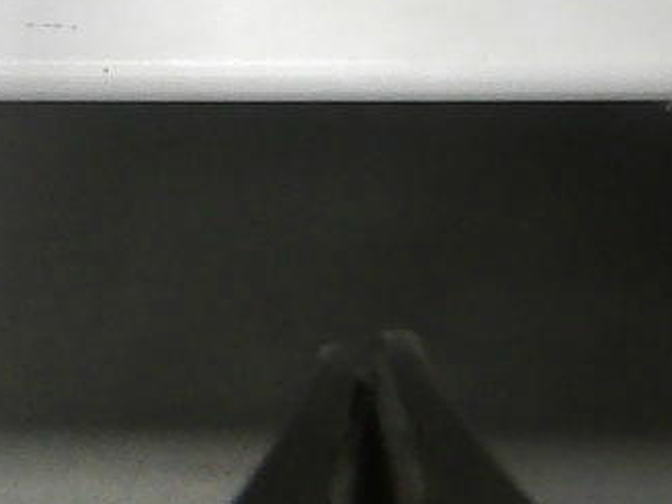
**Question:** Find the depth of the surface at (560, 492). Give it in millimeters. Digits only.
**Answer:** 1080

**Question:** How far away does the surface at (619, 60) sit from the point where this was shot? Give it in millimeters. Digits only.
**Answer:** 382

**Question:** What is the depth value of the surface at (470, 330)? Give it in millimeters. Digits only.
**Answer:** 1130

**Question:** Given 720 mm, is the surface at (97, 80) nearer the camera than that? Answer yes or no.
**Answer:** yes

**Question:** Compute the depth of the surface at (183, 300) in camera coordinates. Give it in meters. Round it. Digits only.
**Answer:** 1.16

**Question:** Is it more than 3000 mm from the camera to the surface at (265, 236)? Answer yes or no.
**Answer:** no

